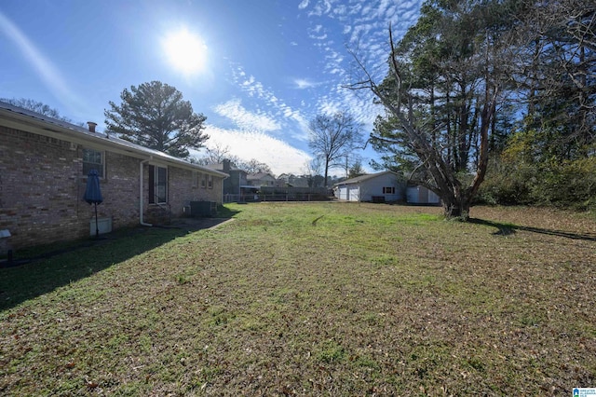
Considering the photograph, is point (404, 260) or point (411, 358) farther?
point (404, 260)

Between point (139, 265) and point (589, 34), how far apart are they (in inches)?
667

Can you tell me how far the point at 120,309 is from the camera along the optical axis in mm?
2879

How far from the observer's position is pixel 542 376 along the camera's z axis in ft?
6.40

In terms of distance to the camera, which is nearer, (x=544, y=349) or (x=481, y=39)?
(x=544, y=349)

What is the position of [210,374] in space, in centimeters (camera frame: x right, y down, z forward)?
(-72, 145, 193)

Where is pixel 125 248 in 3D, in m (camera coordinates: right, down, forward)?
(-4.13, 1.19, 5.59)

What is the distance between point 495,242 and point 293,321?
6.97m

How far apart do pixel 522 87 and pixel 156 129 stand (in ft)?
93.7

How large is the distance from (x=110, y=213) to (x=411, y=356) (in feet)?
27.3

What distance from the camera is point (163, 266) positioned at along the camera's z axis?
4469 mm

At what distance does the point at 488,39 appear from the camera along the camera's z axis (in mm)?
9047

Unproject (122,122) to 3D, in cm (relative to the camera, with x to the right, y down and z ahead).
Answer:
(-1794, -776, 2391)

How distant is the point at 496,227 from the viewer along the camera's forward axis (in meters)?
8.92

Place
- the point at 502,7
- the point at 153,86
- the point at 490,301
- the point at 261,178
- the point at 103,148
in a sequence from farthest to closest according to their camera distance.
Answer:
the point at 261,178
the point at 153,86
the point at 502,7
the point at 103,148
the point at 490,301

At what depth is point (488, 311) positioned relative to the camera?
2984 millimetres

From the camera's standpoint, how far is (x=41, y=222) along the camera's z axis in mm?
5168

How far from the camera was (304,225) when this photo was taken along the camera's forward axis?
9383mm

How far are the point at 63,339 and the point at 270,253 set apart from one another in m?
3.53

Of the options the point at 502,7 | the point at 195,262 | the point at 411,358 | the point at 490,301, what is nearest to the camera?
the point at 411,358

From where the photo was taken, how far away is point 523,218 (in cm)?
1102

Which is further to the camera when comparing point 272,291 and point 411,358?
point 272,291

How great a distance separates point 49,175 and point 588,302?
33.0 feet
